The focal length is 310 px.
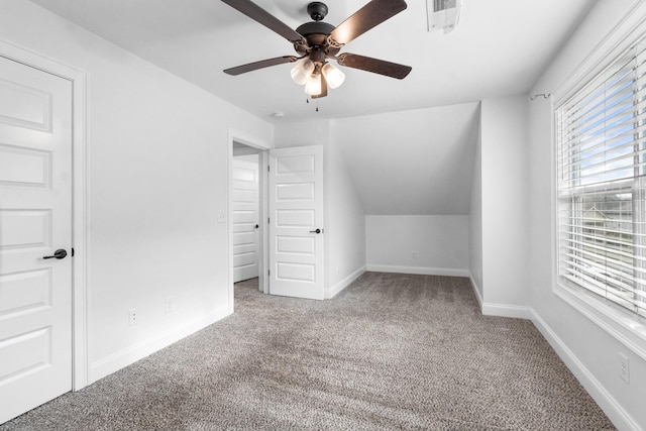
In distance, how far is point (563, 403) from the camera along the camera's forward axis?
1887mm

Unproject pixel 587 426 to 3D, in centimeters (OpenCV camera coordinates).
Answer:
(144, 115, 168)

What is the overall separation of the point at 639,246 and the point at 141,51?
137 inches

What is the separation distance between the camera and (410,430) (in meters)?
1.66

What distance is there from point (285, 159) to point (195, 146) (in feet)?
4.65

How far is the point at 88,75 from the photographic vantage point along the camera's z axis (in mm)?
2166

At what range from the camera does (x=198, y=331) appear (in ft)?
10.1

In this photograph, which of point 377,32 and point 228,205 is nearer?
point 377,32

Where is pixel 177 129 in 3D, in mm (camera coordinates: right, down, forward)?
(-1349, -794, 2867)

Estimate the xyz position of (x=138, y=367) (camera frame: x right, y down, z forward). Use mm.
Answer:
(-1405, 1162, 2363)

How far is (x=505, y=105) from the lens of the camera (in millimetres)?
3379

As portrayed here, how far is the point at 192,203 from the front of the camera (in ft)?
9.95

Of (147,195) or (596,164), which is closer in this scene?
(596,164)

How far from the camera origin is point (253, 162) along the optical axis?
5648 mm

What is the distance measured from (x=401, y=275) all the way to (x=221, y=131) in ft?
12.9

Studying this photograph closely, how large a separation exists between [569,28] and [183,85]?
10.2ft

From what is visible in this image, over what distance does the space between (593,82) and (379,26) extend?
1.45 meters

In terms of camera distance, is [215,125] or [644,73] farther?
[215,125]

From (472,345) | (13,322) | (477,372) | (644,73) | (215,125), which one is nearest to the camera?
(644,73)

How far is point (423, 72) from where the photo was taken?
2779mm

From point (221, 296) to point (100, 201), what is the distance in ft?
5.29

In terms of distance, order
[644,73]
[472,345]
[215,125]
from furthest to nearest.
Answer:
1. [215,125]
2. [472,345]
3. [644,73]

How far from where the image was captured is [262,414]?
5.92 ft
